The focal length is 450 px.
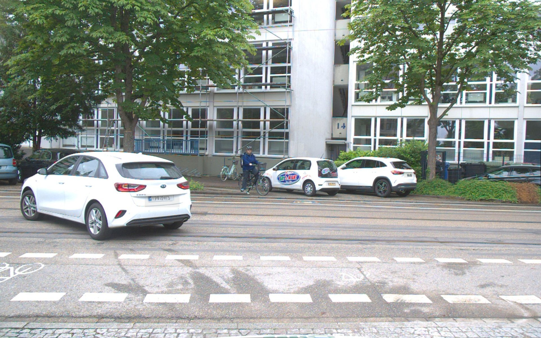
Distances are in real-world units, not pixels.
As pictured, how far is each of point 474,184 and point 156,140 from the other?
18.6 m

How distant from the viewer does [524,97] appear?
2975 cm

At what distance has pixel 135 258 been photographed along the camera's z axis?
6895mm

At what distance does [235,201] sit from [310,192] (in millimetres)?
4016

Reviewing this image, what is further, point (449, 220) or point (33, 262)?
point (449, 220)

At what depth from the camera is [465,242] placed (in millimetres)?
8710

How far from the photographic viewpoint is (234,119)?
2817cm

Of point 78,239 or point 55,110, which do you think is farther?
point 55,110

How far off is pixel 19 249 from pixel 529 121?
35141 millimetres

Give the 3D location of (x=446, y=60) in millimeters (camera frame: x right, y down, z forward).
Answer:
(7657, -4468, 20278)

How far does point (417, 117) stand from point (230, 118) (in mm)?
12648

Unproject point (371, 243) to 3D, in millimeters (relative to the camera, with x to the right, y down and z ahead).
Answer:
(1773, 1353, 8343)

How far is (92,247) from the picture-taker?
293 inches

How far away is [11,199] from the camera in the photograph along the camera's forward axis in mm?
13748

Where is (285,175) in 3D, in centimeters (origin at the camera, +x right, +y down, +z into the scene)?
(46, 37, 1888)

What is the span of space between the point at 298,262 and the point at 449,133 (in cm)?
3265

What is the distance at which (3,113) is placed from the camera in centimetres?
2214

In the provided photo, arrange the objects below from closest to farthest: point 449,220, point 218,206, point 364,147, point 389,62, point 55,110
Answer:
1. point 449,220
2. point 218,206
3. point 389,62
4. point 55,110
5. point 364,147

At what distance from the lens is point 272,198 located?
1666 cm

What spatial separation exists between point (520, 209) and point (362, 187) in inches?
240

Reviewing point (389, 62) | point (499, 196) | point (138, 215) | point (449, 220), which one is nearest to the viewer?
point (138, 215)

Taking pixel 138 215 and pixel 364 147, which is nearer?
pixel 138 215

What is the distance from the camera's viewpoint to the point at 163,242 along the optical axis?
26.1ft
